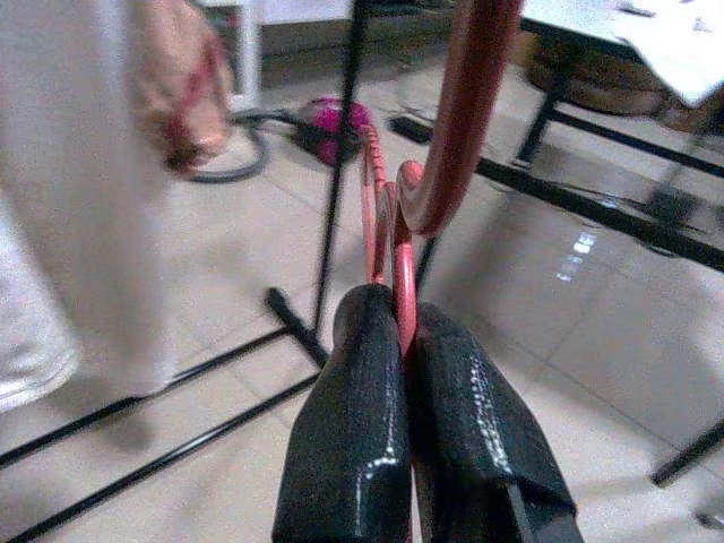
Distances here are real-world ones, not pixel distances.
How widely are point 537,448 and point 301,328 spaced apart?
37.14 inches

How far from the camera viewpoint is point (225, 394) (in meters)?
0.874

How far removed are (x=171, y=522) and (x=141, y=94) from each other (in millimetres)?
644

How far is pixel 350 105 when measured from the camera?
665mm

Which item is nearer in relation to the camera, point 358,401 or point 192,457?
point 358,401

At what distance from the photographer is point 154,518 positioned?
0.705 metres

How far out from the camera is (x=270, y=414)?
33.58 inches

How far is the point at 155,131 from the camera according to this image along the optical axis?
370 millimetres

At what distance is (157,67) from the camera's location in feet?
1.120

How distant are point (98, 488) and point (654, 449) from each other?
1.064m

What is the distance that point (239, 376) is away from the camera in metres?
0.908

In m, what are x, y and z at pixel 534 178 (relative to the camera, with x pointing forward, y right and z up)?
(0.779, 0.287, 0.162)

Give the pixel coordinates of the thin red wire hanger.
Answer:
[404,272]

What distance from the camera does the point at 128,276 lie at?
0.454 meters

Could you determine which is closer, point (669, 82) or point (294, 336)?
point (669, 82)

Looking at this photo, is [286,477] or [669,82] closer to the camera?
[286,477]

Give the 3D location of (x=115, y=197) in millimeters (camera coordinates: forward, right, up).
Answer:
(403, -222, 67)

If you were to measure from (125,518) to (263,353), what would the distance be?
367 millimetres
